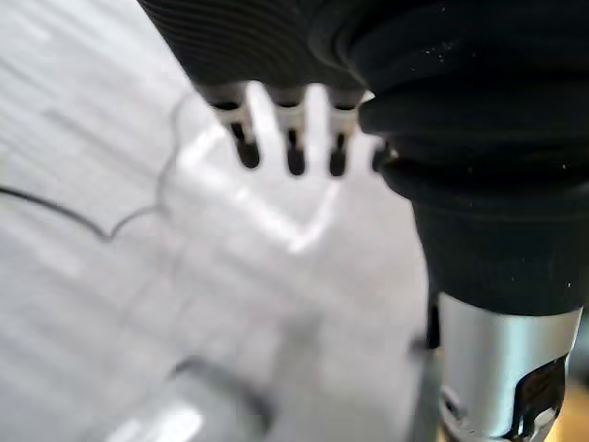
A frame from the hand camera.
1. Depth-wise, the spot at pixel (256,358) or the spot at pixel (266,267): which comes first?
the spot at pixel (256,358)
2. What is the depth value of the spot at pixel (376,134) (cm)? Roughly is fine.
7 cm
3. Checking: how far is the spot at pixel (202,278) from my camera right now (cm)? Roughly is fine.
52 cm
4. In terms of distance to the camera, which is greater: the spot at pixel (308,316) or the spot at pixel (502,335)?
the spot at pixel (308,316)
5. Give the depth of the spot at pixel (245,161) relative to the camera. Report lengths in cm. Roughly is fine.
16 cm
